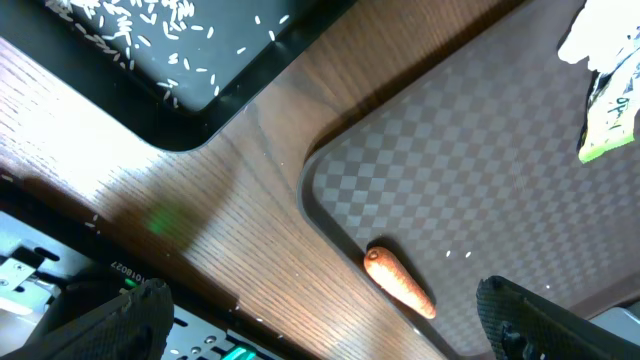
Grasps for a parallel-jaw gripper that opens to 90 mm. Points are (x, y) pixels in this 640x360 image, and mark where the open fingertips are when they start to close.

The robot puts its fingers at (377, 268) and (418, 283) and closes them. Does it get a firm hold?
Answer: No

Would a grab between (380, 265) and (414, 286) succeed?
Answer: No

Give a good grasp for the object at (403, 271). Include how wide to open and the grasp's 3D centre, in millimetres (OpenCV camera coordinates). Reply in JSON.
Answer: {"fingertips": [[383, 292], [421, 268]], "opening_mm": 44, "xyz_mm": [80, 99, 321]}

